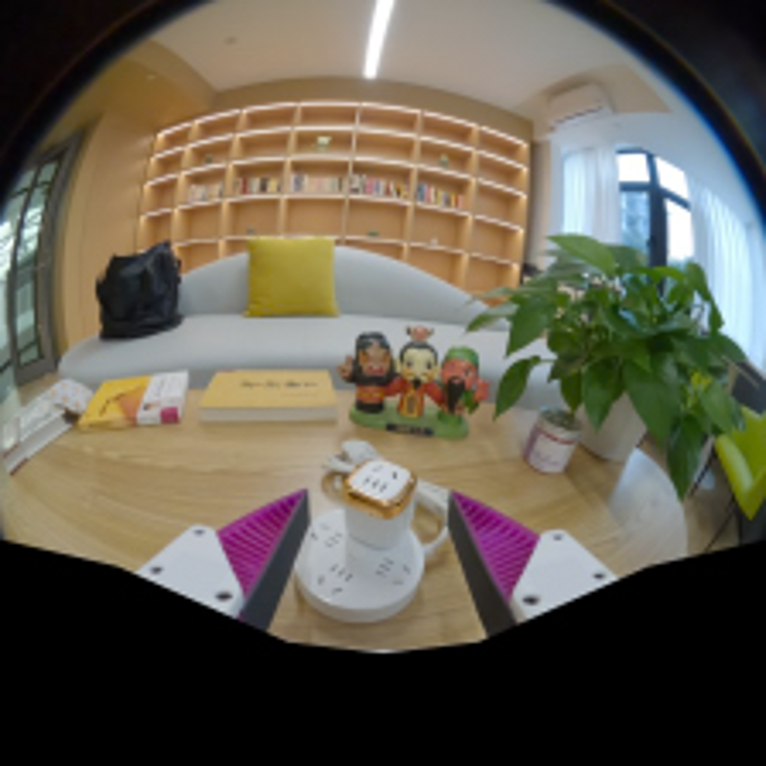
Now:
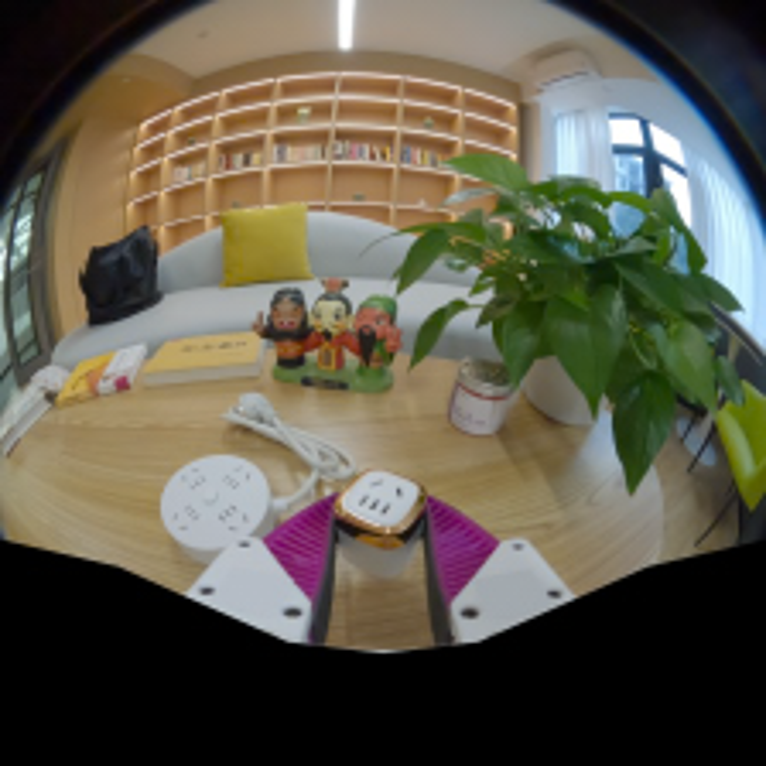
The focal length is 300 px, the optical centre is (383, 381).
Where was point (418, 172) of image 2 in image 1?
[432, 211]
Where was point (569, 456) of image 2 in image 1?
[616, 486]
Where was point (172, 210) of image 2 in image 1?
[185, 229]
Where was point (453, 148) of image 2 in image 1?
[466, 188]
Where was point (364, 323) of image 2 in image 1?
[453, 373]
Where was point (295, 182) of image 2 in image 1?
[311, 214]
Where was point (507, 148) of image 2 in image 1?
[519, 190]
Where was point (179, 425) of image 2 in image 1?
[262, 471]
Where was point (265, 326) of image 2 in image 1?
[351, 370]
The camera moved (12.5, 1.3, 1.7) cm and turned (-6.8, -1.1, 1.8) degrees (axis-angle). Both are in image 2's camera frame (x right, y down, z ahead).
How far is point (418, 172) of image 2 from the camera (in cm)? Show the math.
Match in image 1: (432, 211)
Lens distortion: too large to triangulate
Estimated depth: about 221.9 cm
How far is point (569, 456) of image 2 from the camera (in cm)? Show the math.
Match in image 1: (616, 486)
Lens distortion: too large to triangulate
Estimated depth: about 30.5 cm
